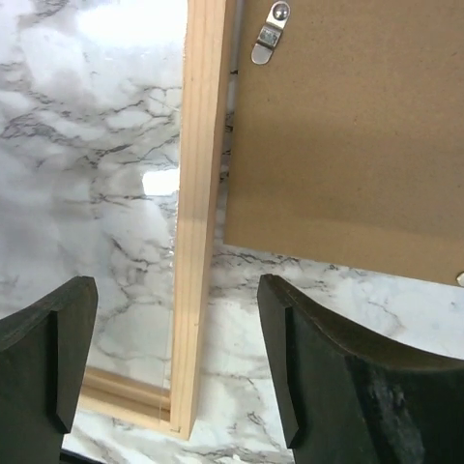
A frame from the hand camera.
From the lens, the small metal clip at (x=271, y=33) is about 150 millimetres away.
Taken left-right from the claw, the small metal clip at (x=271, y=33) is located 38 millimetres right.
